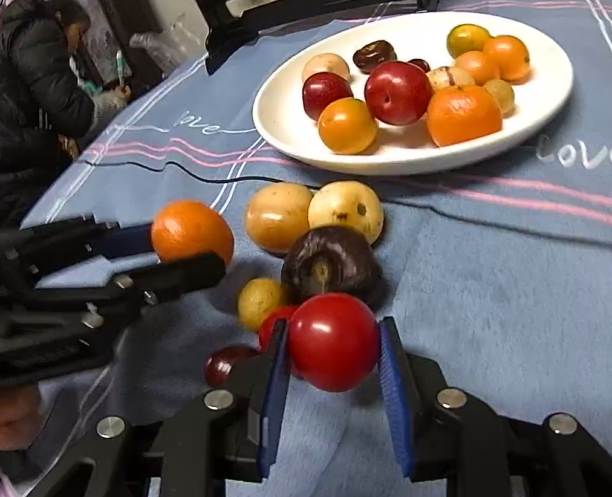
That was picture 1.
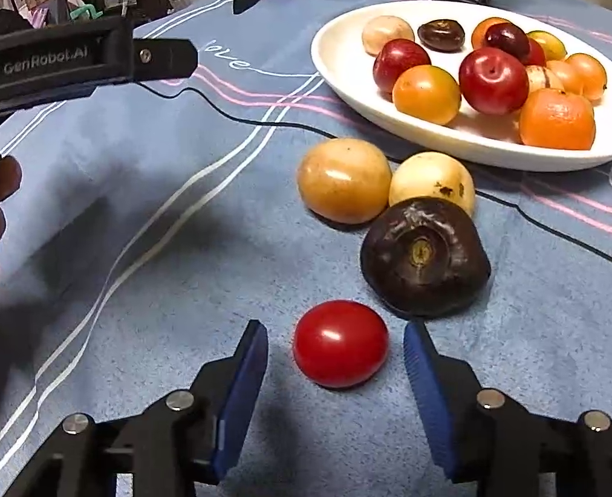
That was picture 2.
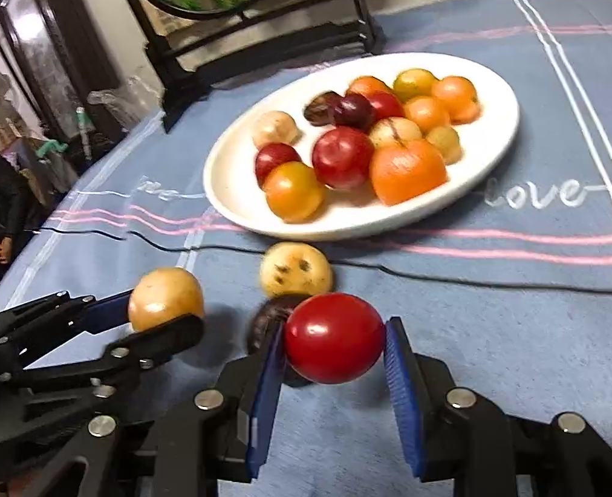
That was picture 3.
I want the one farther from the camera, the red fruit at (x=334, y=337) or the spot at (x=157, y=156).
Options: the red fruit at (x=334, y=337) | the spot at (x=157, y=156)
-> the spot at (x=157, y=156)
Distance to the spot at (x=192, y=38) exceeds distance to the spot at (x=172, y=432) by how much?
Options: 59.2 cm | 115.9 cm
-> 115.9 cm
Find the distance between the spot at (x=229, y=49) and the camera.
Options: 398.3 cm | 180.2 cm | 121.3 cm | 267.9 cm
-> 121.3 cm
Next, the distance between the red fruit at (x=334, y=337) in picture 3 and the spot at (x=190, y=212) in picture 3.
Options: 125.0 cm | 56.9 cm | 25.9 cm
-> 25.9 cm
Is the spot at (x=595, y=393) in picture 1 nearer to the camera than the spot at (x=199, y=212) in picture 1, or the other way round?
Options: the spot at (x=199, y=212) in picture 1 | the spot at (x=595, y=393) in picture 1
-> the spot at (x=595, y=393) in picture 1
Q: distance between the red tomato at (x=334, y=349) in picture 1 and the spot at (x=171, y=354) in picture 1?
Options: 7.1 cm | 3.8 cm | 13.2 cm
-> 13.2 cm
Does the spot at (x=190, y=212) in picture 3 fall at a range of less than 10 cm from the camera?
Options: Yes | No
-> No
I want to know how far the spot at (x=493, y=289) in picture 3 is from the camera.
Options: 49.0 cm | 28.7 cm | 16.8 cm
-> 16.8 cm
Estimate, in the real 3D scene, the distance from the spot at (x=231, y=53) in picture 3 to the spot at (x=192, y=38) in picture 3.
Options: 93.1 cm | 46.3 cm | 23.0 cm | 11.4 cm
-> 93.1 cm
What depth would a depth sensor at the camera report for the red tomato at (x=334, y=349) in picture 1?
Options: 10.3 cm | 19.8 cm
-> 10.3 cm
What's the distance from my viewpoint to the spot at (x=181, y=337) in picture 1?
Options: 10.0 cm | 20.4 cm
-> 20.4 cm
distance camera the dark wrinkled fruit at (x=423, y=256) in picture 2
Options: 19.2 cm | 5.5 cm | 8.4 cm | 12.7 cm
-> 12.7 cm
